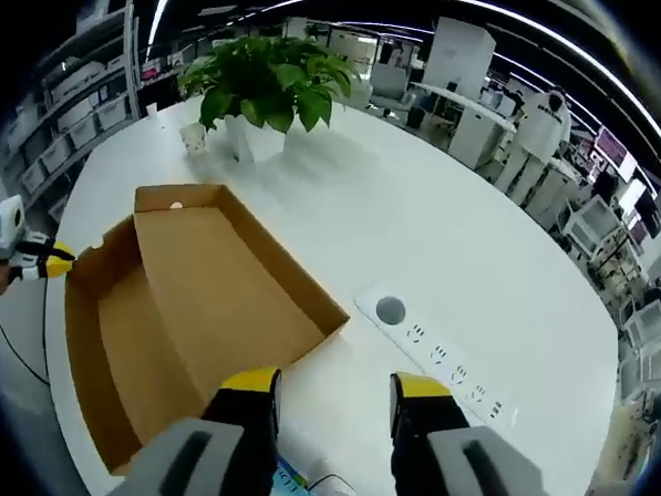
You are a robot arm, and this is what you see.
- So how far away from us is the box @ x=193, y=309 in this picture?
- 19.0 centimetres
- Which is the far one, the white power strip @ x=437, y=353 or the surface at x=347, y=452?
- the white power strip @ x=437, y=353
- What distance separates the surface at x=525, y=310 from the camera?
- 30.4 centimetres
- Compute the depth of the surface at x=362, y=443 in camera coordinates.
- 18.1 centimetres
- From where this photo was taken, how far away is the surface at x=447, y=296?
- 31.3 centimetres
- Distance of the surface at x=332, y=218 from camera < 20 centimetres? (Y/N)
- N
